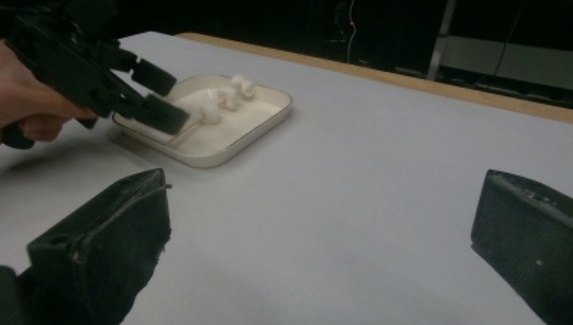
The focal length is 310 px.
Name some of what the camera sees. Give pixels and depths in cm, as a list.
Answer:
- marshmallows [231,92]: 37.9 cm

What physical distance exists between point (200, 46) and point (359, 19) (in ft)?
4.685

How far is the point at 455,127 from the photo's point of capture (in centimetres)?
32.9

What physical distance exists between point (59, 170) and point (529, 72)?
1.770 m

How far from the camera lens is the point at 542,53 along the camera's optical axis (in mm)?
1336

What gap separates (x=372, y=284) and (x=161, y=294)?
0.123 m

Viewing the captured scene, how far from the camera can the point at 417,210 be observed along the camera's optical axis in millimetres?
231

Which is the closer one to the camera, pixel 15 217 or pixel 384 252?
pixel 384 252

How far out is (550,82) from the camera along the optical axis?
4.505 feet

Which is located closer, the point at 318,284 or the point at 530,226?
the point at 530,226

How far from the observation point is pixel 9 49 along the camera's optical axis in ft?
0.758

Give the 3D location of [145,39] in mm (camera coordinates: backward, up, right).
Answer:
(-617, 243, -278)

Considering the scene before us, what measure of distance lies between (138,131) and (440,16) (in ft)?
5.284

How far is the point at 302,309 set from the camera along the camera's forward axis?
0.171 m

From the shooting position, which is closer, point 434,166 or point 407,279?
point 407,279

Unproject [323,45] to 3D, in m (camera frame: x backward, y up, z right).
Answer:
(-1.756, 0.659, 0.211)

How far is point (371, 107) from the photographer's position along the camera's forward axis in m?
0.369

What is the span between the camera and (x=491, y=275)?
186mm
